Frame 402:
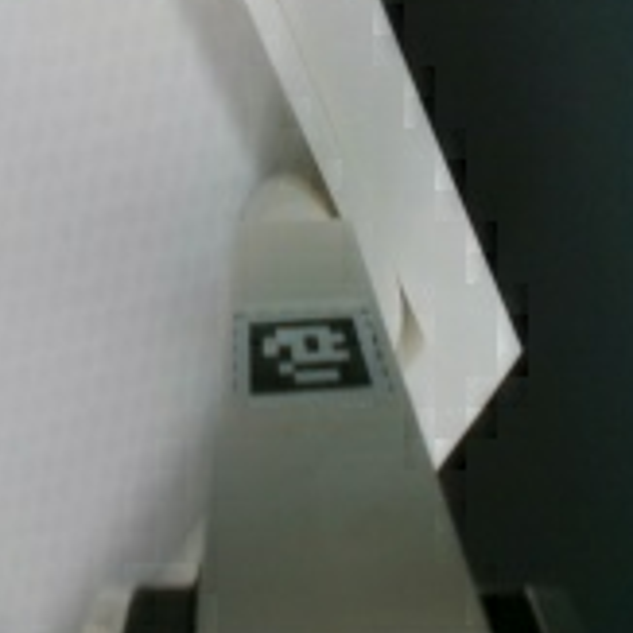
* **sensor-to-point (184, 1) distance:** 176 mm
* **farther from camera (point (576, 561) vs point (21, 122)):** point (576, 561)
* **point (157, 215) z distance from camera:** 185 mm
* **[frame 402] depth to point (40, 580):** 200 mm
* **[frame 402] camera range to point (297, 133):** 186 mm
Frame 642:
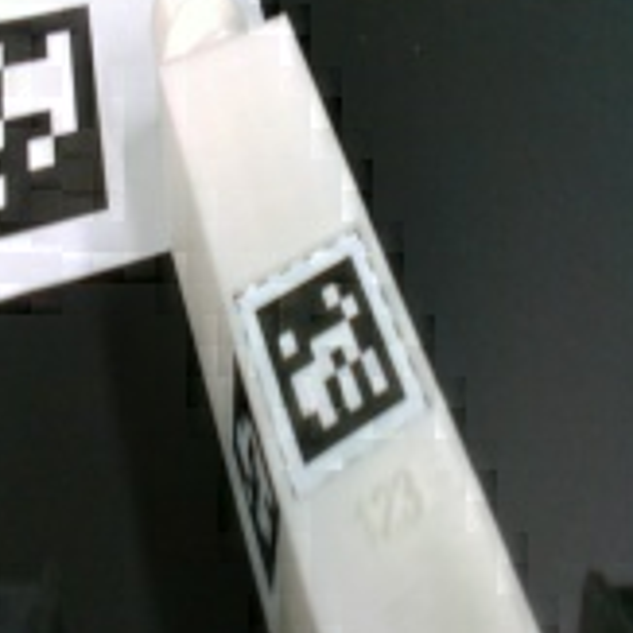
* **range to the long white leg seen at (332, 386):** 104 mm
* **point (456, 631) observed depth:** 90 mm
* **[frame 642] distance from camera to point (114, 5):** 181 mm
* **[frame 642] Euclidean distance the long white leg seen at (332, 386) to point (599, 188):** 107 mm
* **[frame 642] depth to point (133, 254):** 148 mm
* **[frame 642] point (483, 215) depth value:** 166 mm
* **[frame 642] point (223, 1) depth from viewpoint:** 146 mm
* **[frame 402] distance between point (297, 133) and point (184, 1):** 39 mm
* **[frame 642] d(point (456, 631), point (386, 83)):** 111 mm
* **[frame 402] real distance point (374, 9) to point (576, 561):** 138 mm
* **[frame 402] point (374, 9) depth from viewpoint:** 157 mm
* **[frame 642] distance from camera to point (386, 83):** 181 mm
